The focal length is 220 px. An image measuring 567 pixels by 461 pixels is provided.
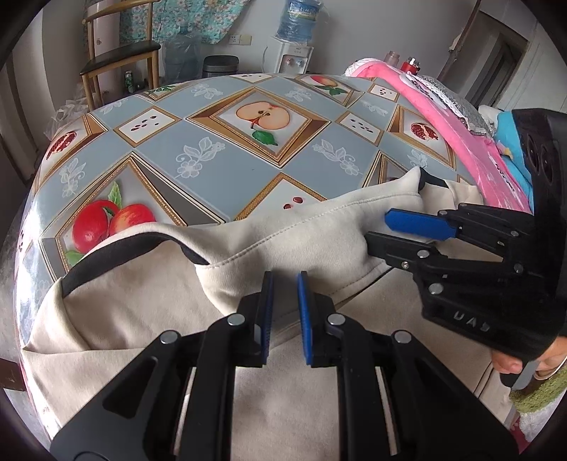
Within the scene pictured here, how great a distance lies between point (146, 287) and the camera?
109 mm

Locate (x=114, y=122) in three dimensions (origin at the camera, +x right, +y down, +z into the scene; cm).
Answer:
(-21.9, -13.4, 19.3)

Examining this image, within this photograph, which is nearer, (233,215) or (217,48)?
(233,215)

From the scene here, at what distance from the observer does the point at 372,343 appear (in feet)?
0.226

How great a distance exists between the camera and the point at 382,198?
0.517 ft

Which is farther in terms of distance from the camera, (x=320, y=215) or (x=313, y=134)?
(x=313, y=134)

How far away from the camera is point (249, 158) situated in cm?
19.6

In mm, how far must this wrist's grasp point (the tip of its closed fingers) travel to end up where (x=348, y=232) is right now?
51

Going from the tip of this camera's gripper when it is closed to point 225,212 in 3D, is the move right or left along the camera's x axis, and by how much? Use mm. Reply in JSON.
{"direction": "left", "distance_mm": 44}

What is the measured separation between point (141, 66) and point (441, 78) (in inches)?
104.76

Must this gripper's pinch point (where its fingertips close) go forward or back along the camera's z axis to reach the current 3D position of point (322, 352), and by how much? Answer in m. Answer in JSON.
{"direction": "back", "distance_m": 0.063}

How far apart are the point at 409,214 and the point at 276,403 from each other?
0.155m

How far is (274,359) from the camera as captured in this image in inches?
3.85

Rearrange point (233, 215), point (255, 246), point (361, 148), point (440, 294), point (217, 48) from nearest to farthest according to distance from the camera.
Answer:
point (440, 294)
point (255, 246)
point (233, 215)
point (361, 148)
point (217, 48)

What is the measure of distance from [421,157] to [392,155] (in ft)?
0.211

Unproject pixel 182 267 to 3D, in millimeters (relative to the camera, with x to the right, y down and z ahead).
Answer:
(-64, 26, 125)

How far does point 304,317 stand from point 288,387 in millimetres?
48

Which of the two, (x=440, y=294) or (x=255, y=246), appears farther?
(x=255, y=246)

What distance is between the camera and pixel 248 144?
207mm

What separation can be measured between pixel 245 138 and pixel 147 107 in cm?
15.8

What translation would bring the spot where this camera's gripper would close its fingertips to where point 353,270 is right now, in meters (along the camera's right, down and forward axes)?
(0.044, -0.007, 0.002)

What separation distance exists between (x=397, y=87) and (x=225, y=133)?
1.662 ft

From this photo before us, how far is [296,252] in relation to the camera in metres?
0.124

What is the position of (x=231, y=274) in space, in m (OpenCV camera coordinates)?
(-0.027, 0.025, 0.108)

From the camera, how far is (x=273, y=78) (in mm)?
319

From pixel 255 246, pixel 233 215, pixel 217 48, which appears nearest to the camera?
pixel 255 246

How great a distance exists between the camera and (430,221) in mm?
137
